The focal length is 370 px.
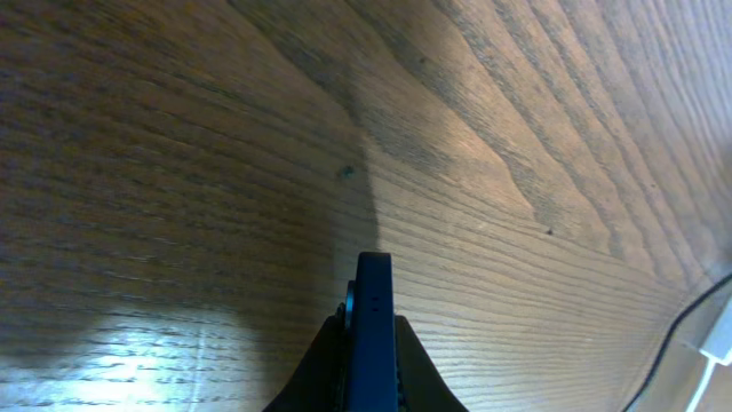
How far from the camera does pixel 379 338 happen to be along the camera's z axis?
0.070m

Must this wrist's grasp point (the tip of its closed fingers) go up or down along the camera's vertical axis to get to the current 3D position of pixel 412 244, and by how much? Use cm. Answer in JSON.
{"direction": "up", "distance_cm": 2.2}

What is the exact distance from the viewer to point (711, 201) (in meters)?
0.272

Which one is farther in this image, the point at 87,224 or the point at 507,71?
the point at 507,71

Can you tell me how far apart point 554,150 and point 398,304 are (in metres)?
0.081

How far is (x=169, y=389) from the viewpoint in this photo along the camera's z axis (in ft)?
0.286

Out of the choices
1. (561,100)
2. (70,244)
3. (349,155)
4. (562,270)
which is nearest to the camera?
(70,244)

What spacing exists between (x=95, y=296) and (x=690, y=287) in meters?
0.427

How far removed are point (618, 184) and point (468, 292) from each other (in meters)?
0.100

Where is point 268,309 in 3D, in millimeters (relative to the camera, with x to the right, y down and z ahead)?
(-26, 26, 94)

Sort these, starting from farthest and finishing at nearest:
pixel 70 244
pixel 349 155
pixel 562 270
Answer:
pixel 562 270 → pixel 349 155 → pixel 70 244

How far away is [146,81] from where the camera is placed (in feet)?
0.210

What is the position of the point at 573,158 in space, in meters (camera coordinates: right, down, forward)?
(0.081, -0.019, 0.147)

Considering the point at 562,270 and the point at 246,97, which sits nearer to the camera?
the point at 246,97

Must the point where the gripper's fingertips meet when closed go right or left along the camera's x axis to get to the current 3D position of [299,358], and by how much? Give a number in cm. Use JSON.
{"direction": "left", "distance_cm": 1.9}

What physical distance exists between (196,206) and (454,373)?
12.8 cm

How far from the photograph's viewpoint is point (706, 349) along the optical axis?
45.1 centimetres

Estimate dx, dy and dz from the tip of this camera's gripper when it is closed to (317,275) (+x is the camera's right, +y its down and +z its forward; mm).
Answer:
(-13, -15, 3)

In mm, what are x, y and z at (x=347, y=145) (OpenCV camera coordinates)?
(-5, -15, 90)

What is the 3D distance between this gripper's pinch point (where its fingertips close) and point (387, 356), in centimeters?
2.9

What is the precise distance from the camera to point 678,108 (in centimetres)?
18.5

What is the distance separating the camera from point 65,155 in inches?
2.43

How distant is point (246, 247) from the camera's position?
0.085 meters

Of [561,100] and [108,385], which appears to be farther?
[561,100]

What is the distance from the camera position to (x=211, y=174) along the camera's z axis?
75mm

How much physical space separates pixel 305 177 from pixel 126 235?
38 millimetres
